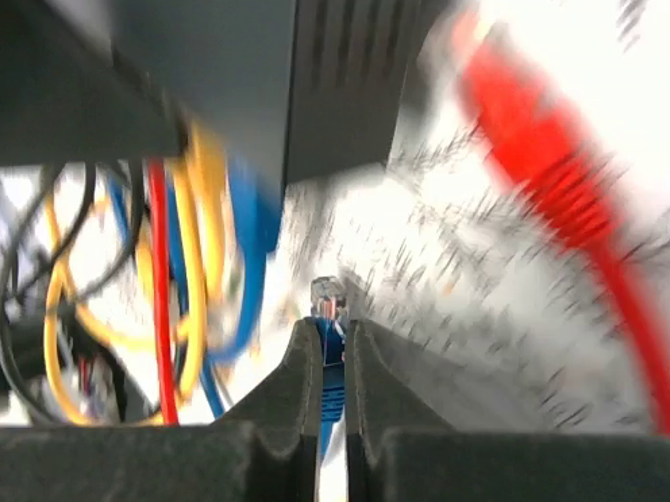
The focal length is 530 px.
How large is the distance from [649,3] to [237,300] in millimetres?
163

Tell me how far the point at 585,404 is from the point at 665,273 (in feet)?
0.106

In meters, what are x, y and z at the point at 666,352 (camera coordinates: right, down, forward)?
(0.055, 0.017, 0.087)

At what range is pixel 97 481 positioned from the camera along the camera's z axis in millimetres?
32

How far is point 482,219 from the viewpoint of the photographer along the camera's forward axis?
10.8cm

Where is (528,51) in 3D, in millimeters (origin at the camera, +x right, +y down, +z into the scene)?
(33, -34, 91)

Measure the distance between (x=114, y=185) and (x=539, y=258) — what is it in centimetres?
22.6

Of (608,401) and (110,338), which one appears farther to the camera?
(110,338)

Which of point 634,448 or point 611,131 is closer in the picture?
point 634,448

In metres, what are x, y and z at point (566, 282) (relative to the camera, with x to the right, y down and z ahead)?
(0.043, 0.006, 0.098)

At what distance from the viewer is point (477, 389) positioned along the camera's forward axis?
0.123 m

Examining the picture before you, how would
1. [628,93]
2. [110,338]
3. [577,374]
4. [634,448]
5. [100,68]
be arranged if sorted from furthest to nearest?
[110,338]
[100,68]
[577,374]
[628,93]
[634,448]

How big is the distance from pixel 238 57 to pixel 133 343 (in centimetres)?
27.7

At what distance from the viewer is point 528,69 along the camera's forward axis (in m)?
0.092

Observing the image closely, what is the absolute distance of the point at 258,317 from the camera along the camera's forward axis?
0.195 m

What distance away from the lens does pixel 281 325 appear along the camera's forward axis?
185 mm

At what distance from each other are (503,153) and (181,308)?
0.168 meters

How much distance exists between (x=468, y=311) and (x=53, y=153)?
11.7 cm

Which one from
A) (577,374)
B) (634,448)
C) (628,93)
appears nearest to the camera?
(634,448)

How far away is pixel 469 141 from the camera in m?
0.105

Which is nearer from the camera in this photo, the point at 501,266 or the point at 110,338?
the point at 501,266

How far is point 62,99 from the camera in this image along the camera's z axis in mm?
139

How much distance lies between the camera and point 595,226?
0.296ft
